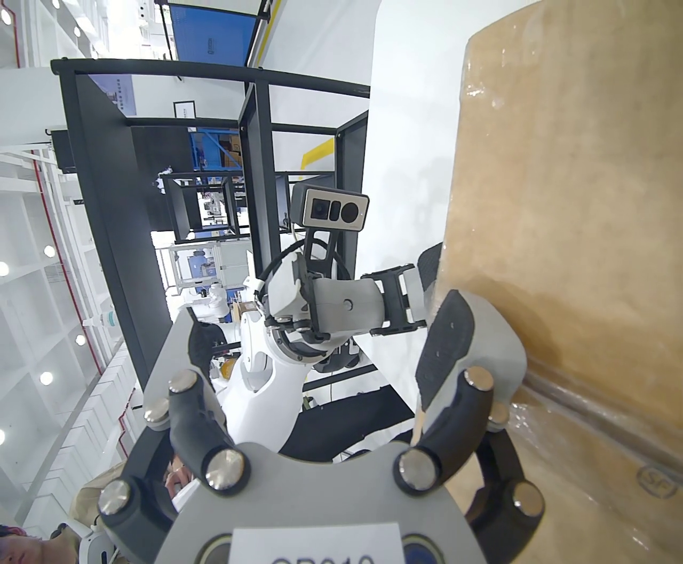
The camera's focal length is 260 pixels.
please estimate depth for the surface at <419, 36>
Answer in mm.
About 301mm.
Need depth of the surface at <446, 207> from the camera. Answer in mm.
About 313mm.
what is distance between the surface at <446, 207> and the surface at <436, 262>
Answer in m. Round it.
About 0.17m.
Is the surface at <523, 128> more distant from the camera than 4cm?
Yes.
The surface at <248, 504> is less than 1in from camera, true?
No.
